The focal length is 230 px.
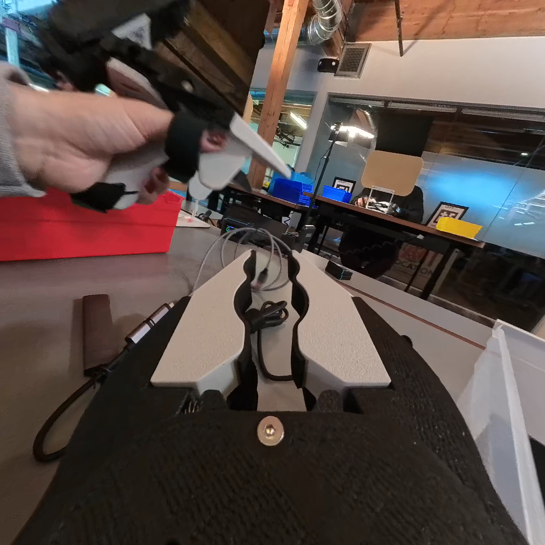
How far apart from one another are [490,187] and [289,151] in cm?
304.9

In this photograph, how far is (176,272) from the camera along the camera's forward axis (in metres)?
0.353

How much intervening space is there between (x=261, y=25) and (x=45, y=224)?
697 millimetres

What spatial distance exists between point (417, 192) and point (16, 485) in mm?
2474

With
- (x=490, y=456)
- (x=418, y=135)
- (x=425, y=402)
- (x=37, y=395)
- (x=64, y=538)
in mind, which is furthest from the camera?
(x=418, y=135)

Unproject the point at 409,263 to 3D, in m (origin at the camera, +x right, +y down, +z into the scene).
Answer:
(2.118, -0.134, 3.536)

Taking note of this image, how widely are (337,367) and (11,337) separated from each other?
0.249m

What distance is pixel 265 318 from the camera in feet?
0.841

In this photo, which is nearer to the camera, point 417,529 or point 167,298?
point 417,529

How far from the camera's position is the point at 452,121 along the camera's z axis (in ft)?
10.005

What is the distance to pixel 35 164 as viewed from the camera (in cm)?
14.3

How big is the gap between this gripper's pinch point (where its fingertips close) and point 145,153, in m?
0.128

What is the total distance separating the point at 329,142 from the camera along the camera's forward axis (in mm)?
3934

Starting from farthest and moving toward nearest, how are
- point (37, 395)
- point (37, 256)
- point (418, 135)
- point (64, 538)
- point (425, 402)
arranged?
1. point (418, 135)
2. point (37, 256)
3. point (37, 395)
4. point (425, 402)
5. point (64, 538)

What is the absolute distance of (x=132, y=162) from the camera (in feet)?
0.582

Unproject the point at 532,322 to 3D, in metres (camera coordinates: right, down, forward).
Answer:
(3.288, 0.630, 2.893)

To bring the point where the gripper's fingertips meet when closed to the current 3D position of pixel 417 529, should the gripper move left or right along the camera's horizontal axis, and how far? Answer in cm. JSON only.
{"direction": "right", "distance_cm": 2.4}

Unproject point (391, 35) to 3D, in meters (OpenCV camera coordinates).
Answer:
(1.592, -3.183, 3.065)

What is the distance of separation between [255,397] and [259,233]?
0.493 meters

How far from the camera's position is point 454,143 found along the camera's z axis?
3.068 m

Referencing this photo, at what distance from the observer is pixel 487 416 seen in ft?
0.444

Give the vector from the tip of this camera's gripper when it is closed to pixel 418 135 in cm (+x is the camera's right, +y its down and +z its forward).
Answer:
(84.8, -78.0, 117.3)

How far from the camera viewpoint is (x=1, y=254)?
25.3cm

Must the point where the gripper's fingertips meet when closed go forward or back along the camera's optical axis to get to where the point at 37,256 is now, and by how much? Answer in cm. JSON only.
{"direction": "forward", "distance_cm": 12.4}

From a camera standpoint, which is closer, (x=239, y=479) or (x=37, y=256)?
(x=239, y=479)

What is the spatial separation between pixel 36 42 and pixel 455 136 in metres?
6.859

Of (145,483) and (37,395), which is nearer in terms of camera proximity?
(145,483)
